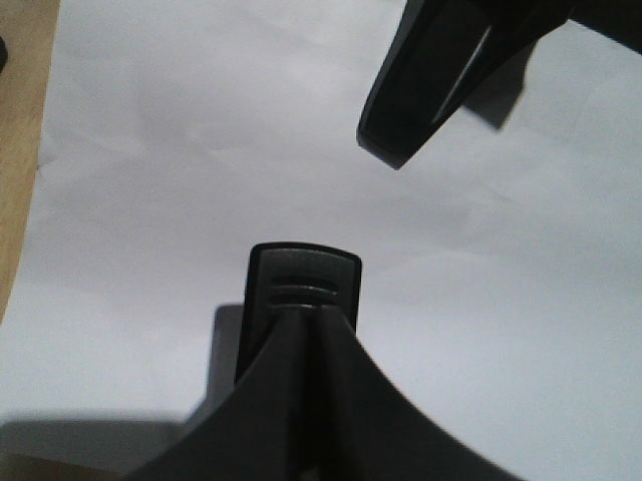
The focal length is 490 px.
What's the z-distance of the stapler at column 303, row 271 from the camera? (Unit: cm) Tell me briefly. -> About 13.1 centimeters.
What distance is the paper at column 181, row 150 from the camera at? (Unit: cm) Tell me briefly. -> Estimated at 24.3 centimeters.
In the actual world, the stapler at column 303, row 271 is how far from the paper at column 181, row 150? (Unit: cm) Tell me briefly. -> Straight line: 13.5 centimeters.
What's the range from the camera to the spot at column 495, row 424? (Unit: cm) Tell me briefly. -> 21.0 centimeters.
